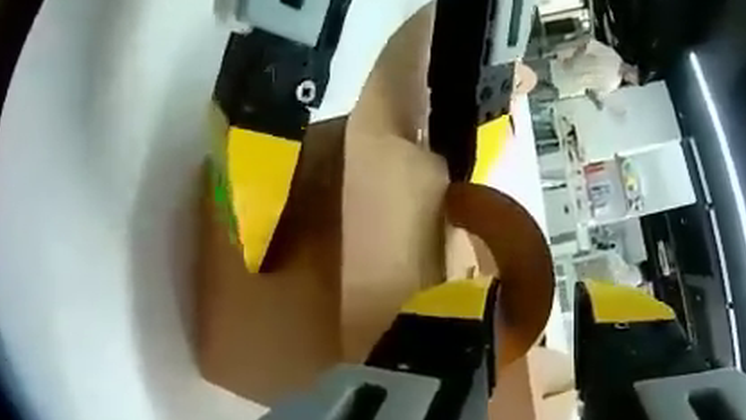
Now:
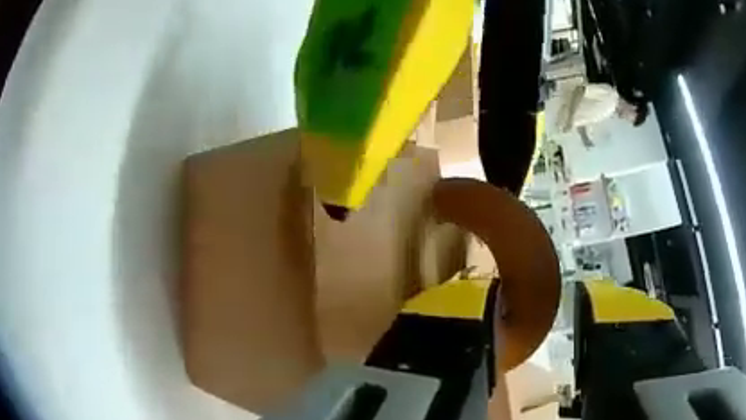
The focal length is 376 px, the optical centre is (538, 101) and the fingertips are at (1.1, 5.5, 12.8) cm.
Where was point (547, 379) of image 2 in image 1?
[568, 364]
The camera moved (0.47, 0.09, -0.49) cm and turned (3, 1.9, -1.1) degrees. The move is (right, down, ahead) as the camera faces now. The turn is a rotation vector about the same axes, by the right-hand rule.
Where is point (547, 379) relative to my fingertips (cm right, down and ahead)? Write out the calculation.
In image 1: (568, 364)
Lens distortion: too large to triangulate
Estimated depth ≈ 26.3 cm
Right of the camera ≈ 0.8 cm
Down from the camera ≈ 24.3 cm
Offset = (right, down, depth) - fingertips = (0.8, 24.3, 26.3) - (1.1, 5.5, 12.8) = (-0.3, 18.8, 13.5) cm
Would the fingertips close on that exact spot? no
